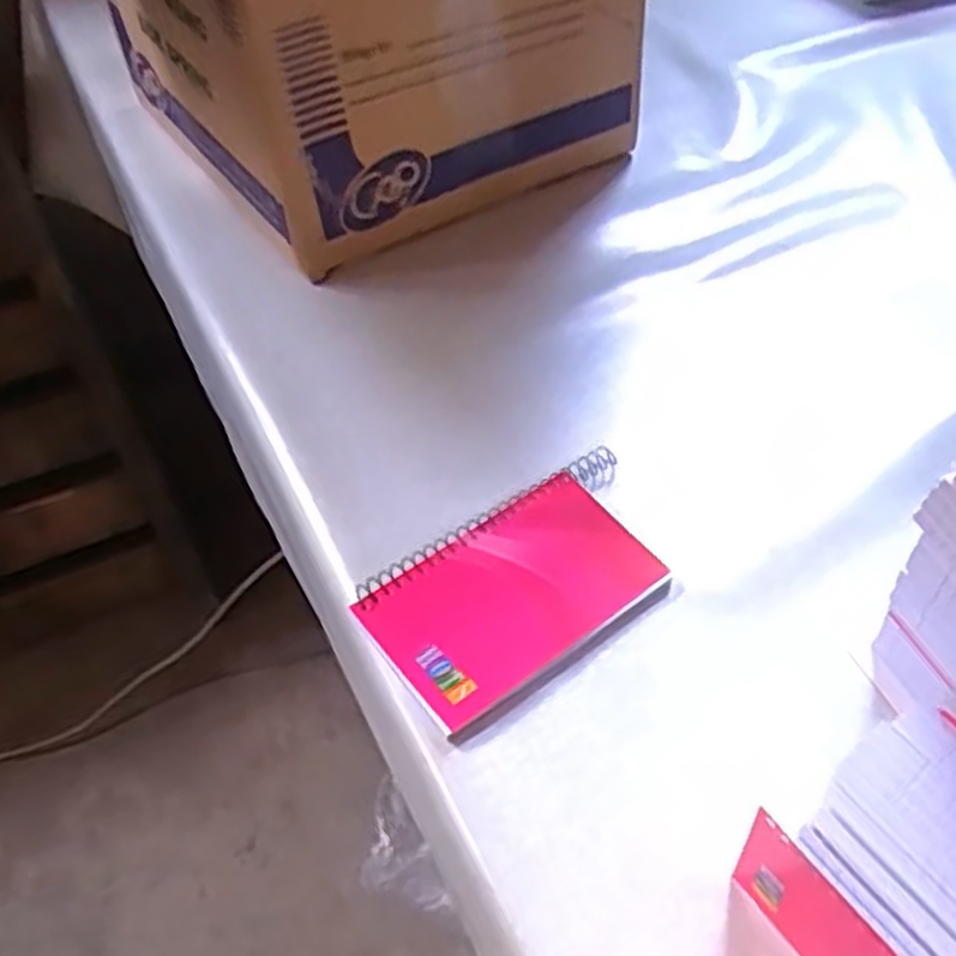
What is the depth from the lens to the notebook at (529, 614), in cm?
43.6
